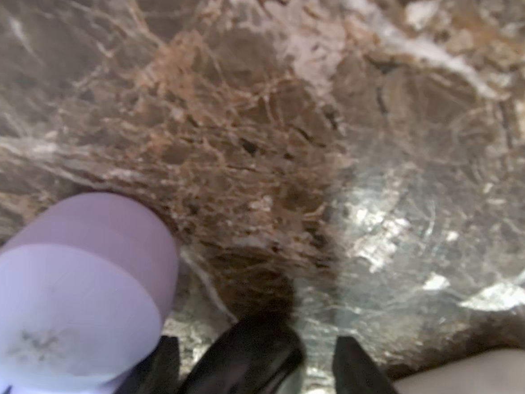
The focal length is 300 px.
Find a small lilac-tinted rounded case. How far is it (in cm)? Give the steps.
Location: (58, 315)
Opposite edges: (13, 237), (137, 362)
Size in pixels = sqrt((137 - 13)^2 + (362 - 237)^2) = 176 px
Actual size ≈ 3.7 cm
Distance from the camera = focal length * actual size / size in pixels = 300 * 3.7 / 176 = 6.3 cm
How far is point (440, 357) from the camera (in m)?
0.108
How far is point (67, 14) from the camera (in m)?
0.060
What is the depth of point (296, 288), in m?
0.094
